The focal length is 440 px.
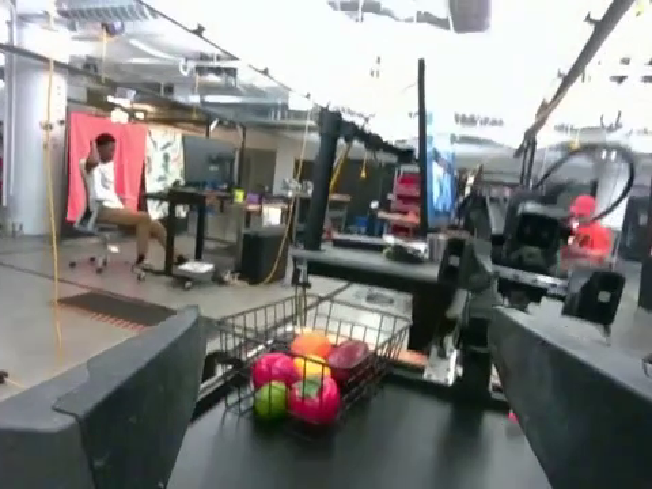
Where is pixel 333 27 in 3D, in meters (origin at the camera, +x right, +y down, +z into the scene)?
(0.066, -2.024, 4.113)

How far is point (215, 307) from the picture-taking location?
366.0 cm

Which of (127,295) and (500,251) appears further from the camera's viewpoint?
(127,295)

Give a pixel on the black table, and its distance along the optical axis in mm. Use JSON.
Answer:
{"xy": [382, 455], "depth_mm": 553}

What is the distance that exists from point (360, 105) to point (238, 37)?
149.0cm

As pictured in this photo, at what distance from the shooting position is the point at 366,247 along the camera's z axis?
53.41 inches

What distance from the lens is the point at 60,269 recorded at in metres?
4.217

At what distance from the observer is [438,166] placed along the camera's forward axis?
114.0 cm

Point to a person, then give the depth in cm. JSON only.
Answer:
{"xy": [106, 173], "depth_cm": 488.5}

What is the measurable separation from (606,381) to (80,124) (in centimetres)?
591.2

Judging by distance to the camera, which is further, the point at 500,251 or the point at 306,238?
the point at 306,238

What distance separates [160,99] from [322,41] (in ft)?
7.765

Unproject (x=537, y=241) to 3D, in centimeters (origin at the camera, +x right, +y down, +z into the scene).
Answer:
(24.3, -0.4, 51.5)

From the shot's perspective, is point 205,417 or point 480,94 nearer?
point 205,417

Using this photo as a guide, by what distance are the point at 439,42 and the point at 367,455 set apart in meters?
4.204

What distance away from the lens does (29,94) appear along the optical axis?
494.8 centimetres

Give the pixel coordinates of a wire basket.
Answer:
(242, 330)

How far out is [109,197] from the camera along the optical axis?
15.901ft

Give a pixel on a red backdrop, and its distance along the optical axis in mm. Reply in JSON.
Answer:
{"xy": [131, 147], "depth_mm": 5218}

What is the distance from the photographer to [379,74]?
4688 millimetres

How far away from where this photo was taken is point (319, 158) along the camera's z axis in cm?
122.6
